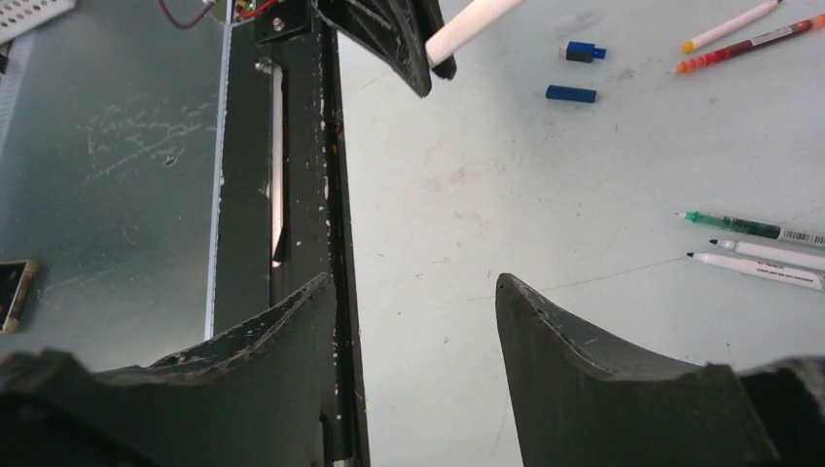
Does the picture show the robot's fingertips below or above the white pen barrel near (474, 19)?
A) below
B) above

A

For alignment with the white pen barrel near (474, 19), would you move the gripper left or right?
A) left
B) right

B

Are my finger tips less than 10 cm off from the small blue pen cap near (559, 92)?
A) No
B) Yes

A

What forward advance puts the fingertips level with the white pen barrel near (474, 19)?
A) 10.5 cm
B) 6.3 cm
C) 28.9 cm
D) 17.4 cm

A

